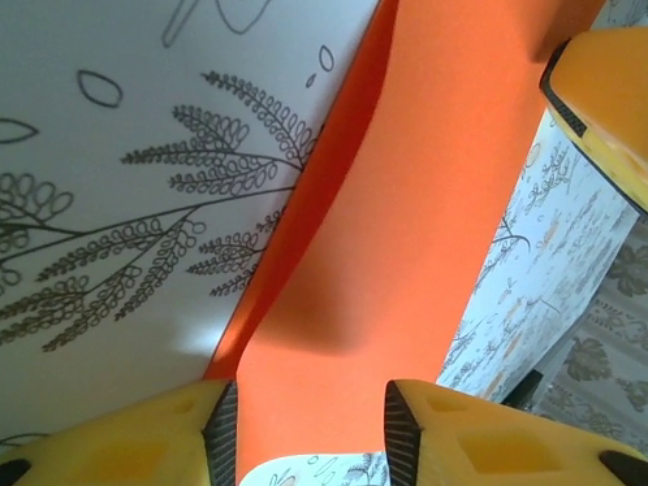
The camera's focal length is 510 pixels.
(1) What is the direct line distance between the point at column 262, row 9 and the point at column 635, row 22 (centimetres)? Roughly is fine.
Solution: 18 centimetres
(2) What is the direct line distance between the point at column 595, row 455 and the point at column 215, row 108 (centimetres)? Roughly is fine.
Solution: 6 centimetres
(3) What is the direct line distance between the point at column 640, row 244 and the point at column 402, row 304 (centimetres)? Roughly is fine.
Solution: 58 centimetres
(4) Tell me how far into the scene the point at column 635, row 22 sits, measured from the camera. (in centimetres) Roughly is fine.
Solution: 19 centimetres
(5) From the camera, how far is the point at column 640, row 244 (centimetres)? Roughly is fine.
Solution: 60 centimetres
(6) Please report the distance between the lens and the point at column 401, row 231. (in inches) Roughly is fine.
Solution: 5 inches
